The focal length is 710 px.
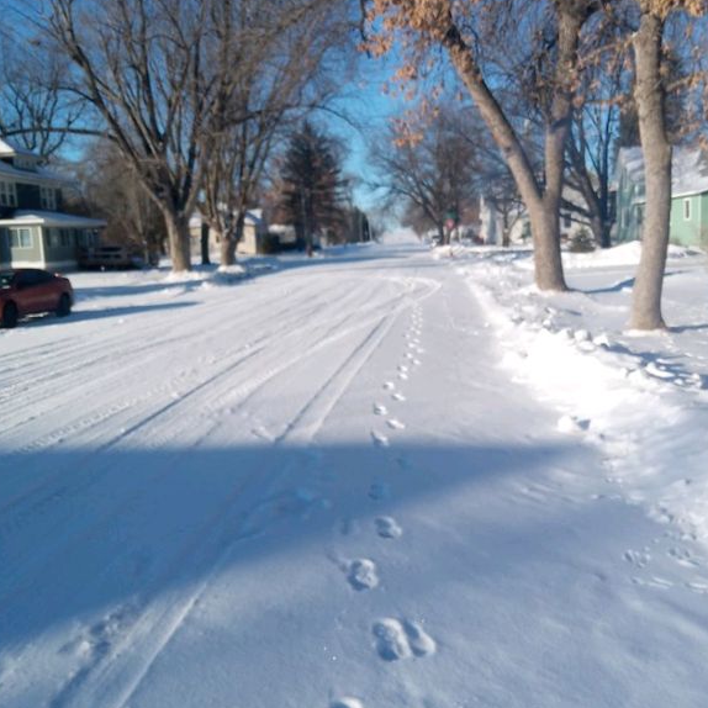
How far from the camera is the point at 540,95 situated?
615 inches

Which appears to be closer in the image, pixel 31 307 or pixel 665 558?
pixel 665 558

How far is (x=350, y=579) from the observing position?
13.2 ft

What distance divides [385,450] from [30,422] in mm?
3963

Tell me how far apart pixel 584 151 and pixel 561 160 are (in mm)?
29570

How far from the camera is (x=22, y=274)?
18481 mm

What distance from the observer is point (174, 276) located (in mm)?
34207

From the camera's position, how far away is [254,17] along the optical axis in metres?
21.8

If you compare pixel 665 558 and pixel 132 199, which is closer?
pixel 665 558

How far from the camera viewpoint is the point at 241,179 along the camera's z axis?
3989 centimetres

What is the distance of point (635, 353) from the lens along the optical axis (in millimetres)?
9868

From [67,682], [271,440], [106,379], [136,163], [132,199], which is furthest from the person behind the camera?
[132,199]

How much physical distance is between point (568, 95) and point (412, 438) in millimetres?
11941

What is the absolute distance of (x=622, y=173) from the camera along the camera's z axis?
49.1 metres

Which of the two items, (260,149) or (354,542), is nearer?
(354,542)

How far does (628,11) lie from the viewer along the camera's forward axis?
14.1m

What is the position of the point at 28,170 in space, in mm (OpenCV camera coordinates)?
(-21203, -11947, 45967)

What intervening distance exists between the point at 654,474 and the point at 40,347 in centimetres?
1154

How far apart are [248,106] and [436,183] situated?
33932 millimetres

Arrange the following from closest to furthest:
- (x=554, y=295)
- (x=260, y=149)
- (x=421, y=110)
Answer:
(x=421, y=110)
(x=554, y=295)
(x=260, y=149)

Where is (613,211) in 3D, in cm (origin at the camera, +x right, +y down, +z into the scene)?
(2013, -1105, 5530)

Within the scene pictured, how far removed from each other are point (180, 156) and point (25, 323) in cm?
1593

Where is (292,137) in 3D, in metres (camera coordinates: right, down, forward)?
(-3.24, -11.46, 37.50)
